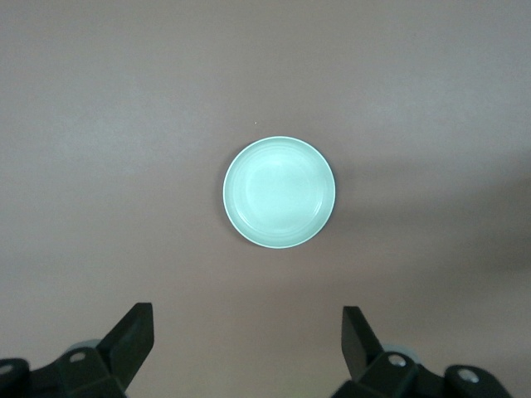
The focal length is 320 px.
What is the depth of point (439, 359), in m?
0.583
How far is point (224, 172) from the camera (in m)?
0.535
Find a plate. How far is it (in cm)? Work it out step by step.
Position in the image: (279, 186)
Opposite edges: (279, 136), (279, 248)
Size in pixels = 248 − 136 = 112 px
True size ≈ 18.3 cm
Depth = focal length × true size / size in pixels = 320 × 18.3 / 112 = 52.3 cm
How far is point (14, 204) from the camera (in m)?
0.542
